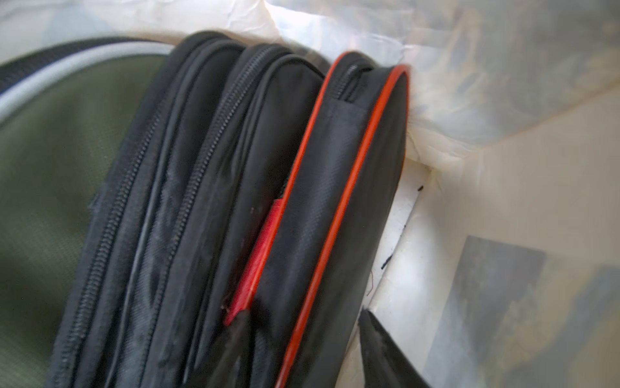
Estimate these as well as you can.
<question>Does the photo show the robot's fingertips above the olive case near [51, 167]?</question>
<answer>no</answer>
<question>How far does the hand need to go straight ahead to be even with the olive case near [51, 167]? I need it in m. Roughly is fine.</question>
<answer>0.02</answer>
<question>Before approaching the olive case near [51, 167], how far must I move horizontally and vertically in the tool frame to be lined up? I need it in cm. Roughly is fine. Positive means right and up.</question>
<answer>-10, 6</answer>
